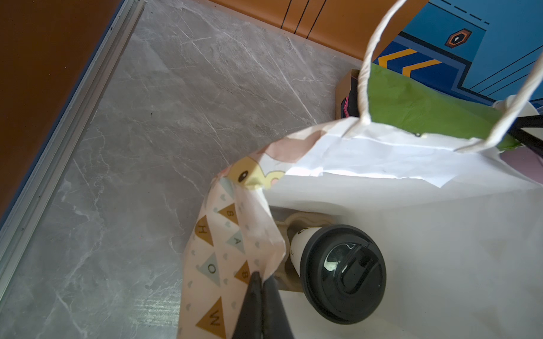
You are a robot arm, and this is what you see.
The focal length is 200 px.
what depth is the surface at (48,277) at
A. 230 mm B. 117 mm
A.
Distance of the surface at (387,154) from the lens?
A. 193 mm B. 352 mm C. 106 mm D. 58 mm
C.
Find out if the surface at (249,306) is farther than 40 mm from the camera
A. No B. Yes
B.
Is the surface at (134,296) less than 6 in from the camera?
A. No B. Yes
A.
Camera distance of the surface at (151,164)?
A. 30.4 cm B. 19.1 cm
A.
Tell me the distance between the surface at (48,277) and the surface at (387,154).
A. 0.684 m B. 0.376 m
B.
